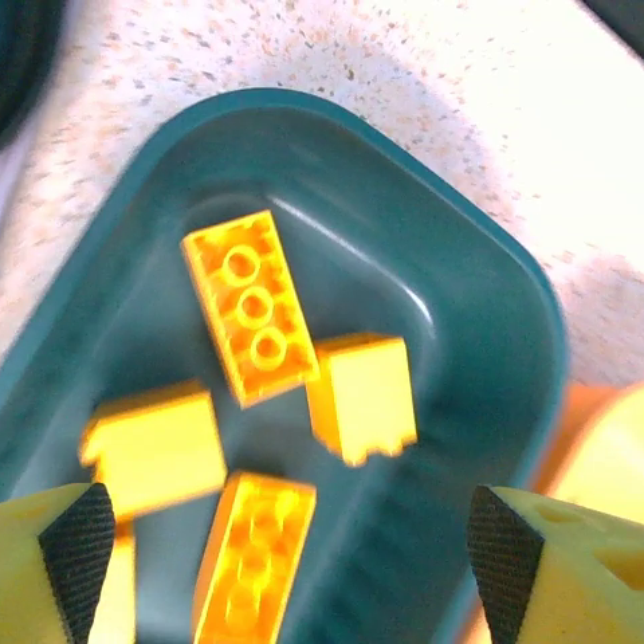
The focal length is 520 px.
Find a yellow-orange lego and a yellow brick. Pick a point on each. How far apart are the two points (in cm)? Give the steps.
Yellow-orange lego: at (236, 262), depth ≈ 18.9 cm
Yellow brick: at (361, 408), depth ≈ 19.5 cm
Difference in the image plane ≈ 7.1 cm
Depth difference = 19.5 - 18.9 = 0.6 cm
Distance = √(difference in the image plane² + depth difference²) = √(7.1² + 0.6²) = 7.1 cm
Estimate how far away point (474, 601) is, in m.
0.176
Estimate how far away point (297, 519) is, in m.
0.199
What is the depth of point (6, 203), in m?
0.181
